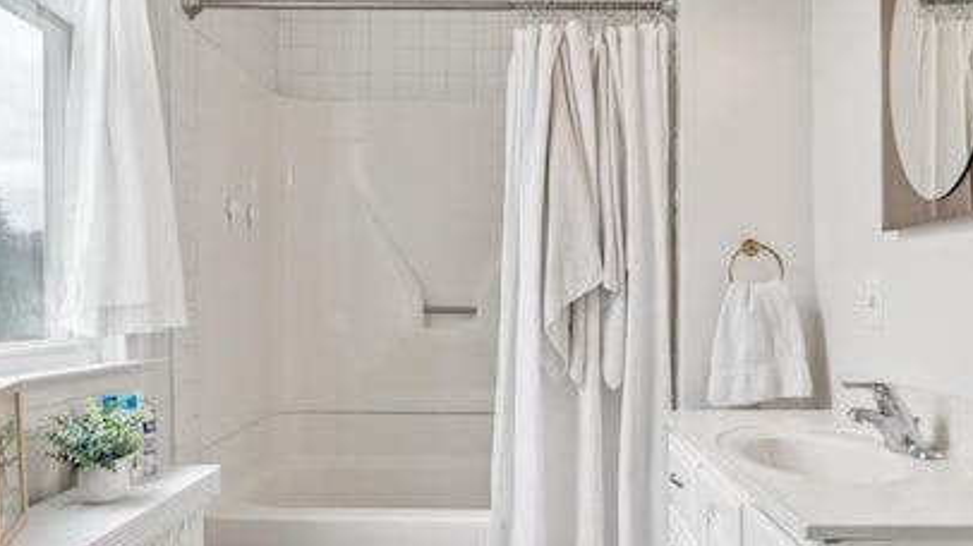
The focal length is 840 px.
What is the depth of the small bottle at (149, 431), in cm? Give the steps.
Opposite edges: (147, 398), (144, 477)
Physical span: about 17.7 cm
Span in pixels = sqrt((147 - 144)^2 + (477 - 398)^2) = 79 px
Depth = focal length * physical span / span in pixels = 840 * 17.7 / 79 = 188.2 cm
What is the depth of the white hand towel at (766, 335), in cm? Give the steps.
Opposite edges: (759, 281), (759, 405)
Physical span: about 32.9 cm
Span in pixels = 405 - 281 = 124 px
Depth = focal length * physical span / span in pixels = 840 * 32.9 / 124 = 222.9 cm
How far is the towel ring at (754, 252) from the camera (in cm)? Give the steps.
Opposite edges: (727, 263), (785, 263)
Physical span: about 16.4 cm
Span in pixels = 785 - 727 = 58 px
Depth = focal length * physical span / span in pixels = 840 * 16.4 / 58 = 237.5 cm
